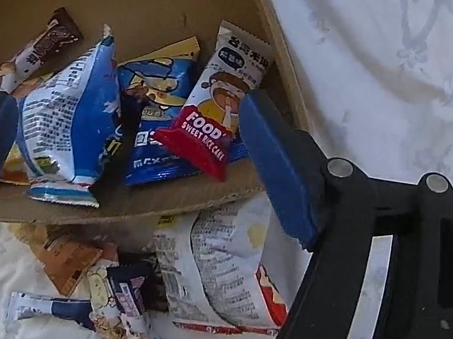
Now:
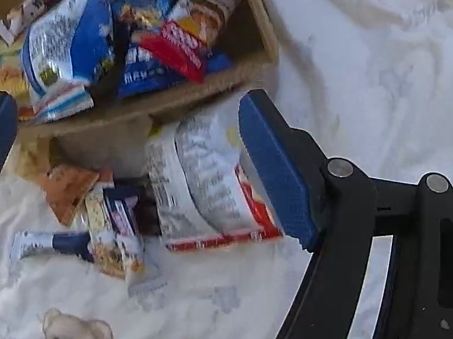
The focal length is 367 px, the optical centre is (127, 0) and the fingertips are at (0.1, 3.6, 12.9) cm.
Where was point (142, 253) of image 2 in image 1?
[147, 331]
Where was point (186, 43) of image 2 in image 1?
[208, 134]
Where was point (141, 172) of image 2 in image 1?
[149, 248]
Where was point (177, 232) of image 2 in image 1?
[187, 314]
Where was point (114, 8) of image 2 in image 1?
[122, 79]
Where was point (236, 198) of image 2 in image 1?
[255, 300]
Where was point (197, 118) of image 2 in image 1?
[217, 217]
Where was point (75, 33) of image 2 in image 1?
[76, 112]
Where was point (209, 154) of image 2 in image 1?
[229, 259]
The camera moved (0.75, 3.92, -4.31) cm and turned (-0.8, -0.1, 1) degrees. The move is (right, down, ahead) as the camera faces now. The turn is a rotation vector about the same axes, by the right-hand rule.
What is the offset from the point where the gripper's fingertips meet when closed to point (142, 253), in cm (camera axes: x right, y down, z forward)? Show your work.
In image 1: (147, 331)
Lens distortion: too large to triangulate
Estimated depth ≈ 21.7 cm
Right of the camera ≈ 1.0 cm
Down from the camera ≈ 18.2 cm
From the fingertips = (right, down, depth) - fingertips = (1.0, 18.2, 21.7) - (0.1, 3.6, 12.9) = (0.9, 14.6, 8.8) cm
Would the fingertips close on that exact spot? no
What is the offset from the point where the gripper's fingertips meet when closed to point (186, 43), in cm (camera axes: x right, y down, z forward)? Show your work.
In image 1: (208, 134)
Lens distortion: too large to triangulate
Estimated depth ≈ 21.8 cm
Right of the camera = (x - centre x) × depth / focal length = (186 - 127) × 21.8 / 367 = 3.5 cm
Down from the camera = (y - centre y) × depth / focal length = (43 - 0) × 21.8 / 367 = 2.6 cm
From the fingertips = (right, down, depth) - fingertips = (3.5, 2.6, 21.8) - (0.1, 3.6, 12.9) = (3.4, -1.0, 8.9) cm
Would the fingertips close on that exact spot? no
